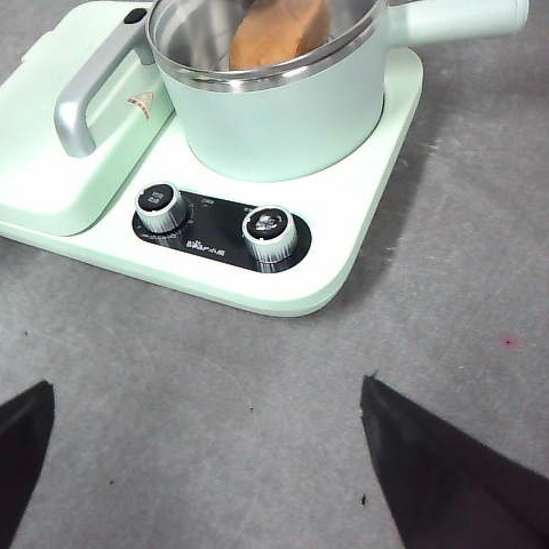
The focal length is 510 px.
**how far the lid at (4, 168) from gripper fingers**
33.9 centimeters

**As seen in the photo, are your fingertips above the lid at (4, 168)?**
no

